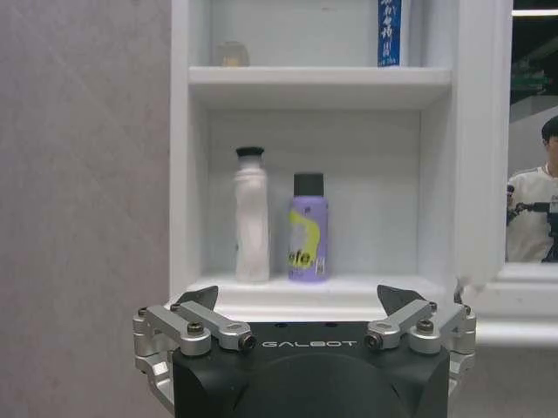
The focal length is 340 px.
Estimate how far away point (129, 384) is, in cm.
45.0
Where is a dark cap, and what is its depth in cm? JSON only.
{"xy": [309, 185], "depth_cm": 37.2}
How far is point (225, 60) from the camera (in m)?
0.372
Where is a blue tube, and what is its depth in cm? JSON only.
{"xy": [389, 31], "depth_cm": 39.0}
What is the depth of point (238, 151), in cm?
36.9
